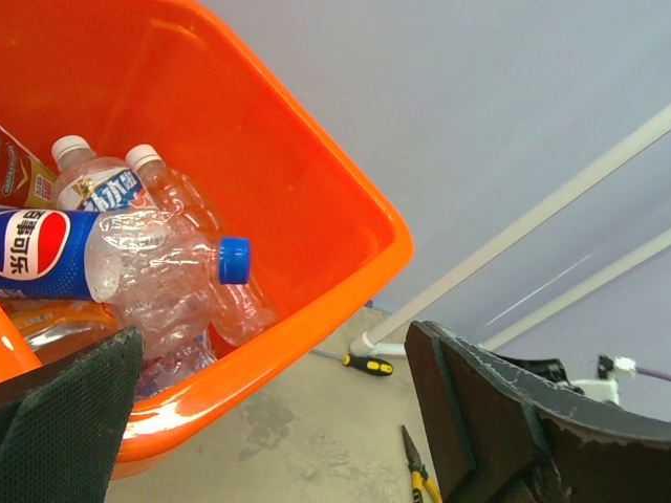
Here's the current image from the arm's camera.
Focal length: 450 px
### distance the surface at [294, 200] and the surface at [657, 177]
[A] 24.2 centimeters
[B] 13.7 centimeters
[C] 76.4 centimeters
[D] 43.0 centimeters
C

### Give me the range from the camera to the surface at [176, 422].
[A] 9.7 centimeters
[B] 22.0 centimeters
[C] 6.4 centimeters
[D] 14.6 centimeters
D

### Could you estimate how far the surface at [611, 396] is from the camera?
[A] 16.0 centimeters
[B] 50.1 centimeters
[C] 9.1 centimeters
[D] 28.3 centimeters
B

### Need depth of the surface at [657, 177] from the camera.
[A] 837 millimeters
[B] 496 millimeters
A

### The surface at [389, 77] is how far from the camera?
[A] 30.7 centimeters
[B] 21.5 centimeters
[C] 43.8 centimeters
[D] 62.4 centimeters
D

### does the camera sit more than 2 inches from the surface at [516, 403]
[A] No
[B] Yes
B

